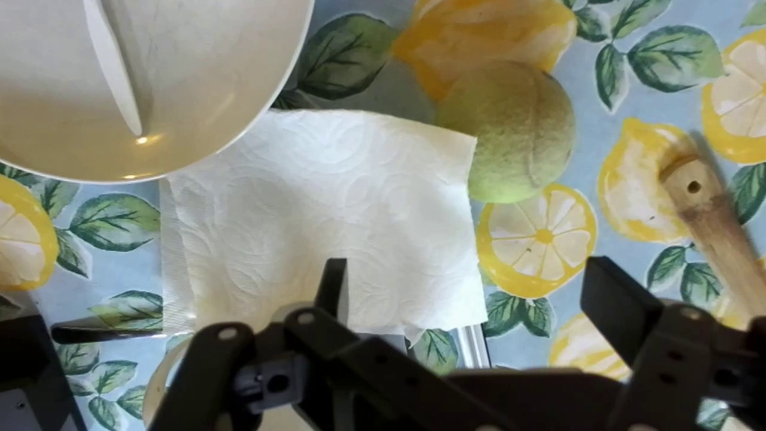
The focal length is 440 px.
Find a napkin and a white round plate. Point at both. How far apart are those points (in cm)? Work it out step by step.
Napkin: pixel (330, 222), depth ≈ 26.1 cm
White round plate: pixel (203, 102), depth ≈ 22.5 cm
Difference in the image plane ≈ 8.6 cm
Depth difference = 26.1 - 22.5 = 3.6 cm
Straight-line distance = sqrt(difference in the image plane^2 + depth difference^2) = sqrt(8.6^2 + 3.6^2) = 9.3 cm
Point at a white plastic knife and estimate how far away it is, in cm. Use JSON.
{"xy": [114, 69], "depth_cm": 22.2}
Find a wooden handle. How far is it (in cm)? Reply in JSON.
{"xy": [718, 228], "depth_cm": 25.9}
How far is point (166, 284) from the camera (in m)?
0.27
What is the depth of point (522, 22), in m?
0.23
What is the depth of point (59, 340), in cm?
28.8
